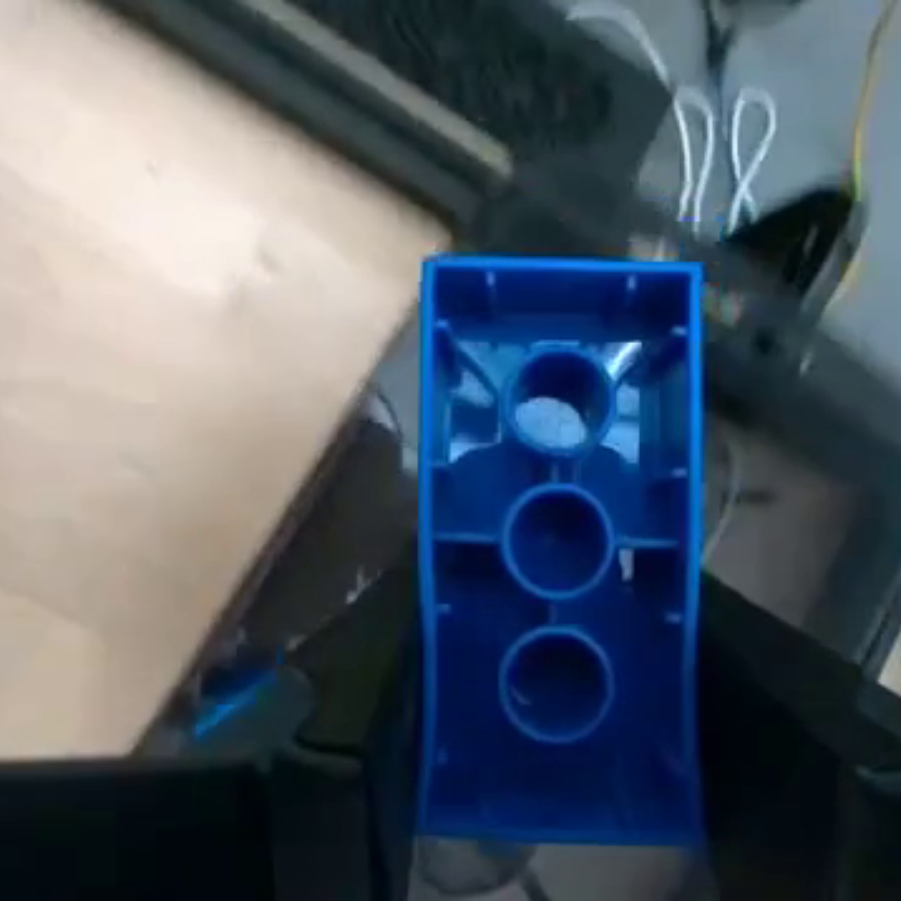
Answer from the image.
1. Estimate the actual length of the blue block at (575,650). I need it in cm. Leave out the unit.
6.5
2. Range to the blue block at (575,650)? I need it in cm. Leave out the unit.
9.1
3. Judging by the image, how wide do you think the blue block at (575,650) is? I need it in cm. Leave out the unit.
3.1
